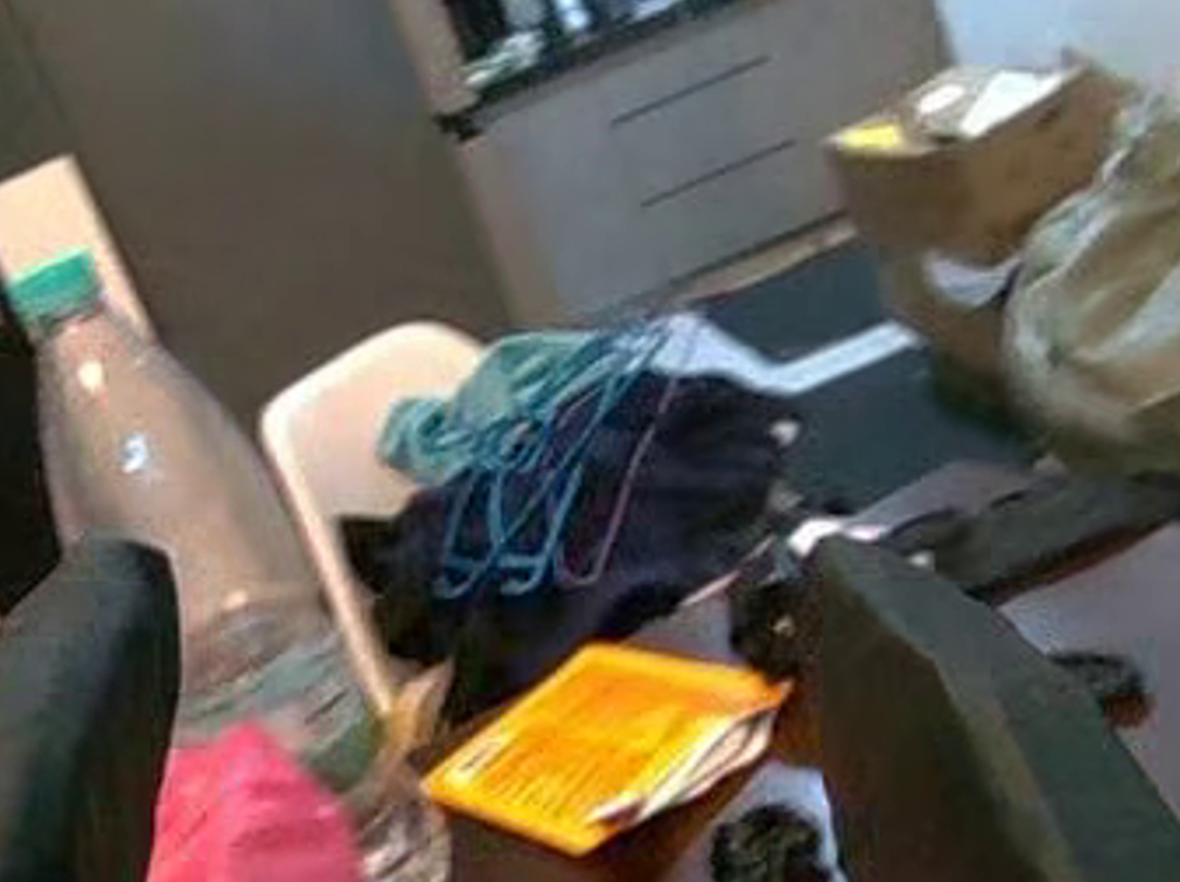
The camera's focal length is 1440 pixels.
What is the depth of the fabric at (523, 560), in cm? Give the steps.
Actual span ≈ 36.6 cm
Edge pixels: (380, 632), (778, 433)
Span in the image = √((778 − 380)² + (632 − 433)²) = 445 px
Distance = focal length × actual span ÷ span in the image = 1440 × 36.6 ÷ 445 = 118.4 cm
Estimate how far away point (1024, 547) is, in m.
0.595
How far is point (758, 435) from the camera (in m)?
1.169
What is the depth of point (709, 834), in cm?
50.3
